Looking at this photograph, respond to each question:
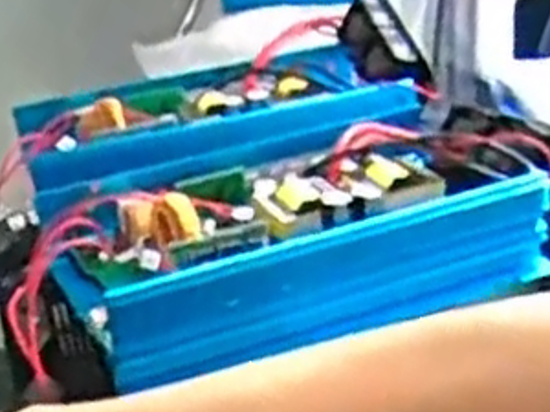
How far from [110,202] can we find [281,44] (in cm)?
26.3

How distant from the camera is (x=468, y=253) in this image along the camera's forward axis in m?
0.643

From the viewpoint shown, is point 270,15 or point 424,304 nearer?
point 424,304

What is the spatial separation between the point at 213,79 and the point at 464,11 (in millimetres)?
231

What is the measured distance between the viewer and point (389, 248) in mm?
612

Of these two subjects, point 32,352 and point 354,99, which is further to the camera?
point 354,99

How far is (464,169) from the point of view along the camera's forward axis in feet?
2.292

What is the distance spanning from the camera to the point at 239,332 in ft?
1.976

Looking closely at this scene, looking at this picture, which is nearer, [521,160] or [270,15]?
[521,160]

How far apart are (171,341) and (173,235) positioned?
0.075 meters

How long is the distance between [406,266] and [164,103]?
285 millimetres

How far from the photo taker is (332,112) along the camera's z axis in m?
0.751

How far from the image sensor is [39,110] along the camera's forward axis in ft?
2.798

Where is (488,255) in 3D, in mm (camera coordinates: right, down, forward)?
(120, 28, 651)

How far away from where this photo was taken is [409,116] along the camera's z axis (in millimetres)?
767

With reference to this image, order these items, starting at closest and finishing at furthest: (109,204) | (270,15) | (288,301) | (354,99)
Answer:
(288,301), (109,204), (354,99), (270,15)

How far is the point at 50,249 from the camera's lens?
0.651m

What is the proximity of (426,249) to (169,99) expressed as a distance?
0.287 metres

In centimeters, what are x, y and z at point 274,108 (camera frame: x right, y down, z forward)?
(-0.1, -6.5, 76.5)

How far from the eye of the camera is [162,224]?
0.639 meters

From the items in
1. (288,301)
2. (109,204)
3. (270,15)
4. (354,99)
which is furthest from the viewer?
(270,15)

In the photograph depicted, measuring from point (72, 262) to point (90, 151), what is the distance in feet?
0.309

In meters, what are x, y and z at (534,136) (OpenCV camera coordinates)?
(0.150, -0.040, 0.671)
